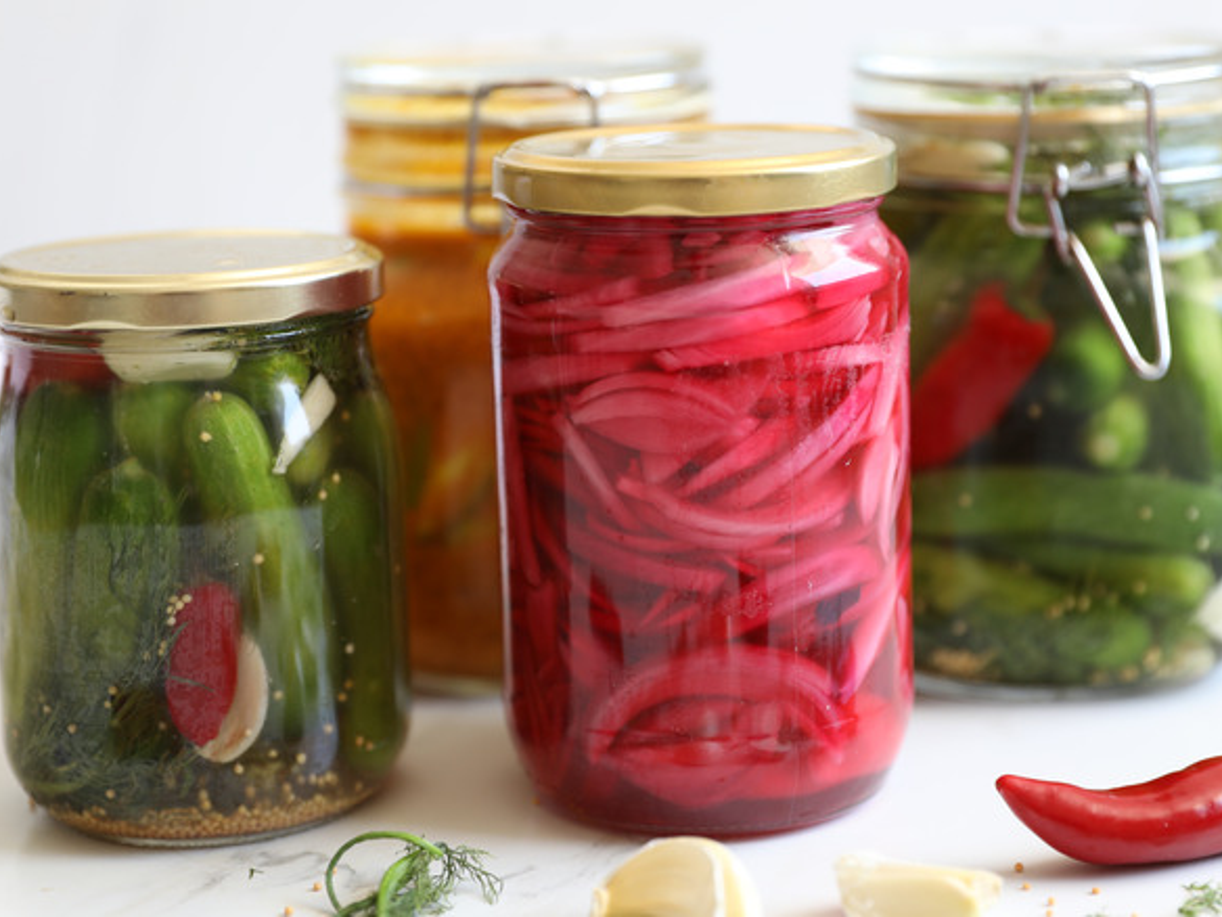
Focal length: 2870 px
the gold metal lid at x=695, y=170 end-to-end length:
8.1 centimeters
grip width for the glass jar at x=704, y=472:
8.2 centimeters
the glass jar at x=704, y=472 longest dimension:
14.4 centimeters
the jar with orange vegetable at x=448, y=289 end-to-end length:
15.4 centimeters
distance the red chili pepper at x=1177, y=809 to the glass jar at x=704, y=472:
11.8 centimeters
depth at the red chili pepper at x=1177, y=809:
58.2 centimeters
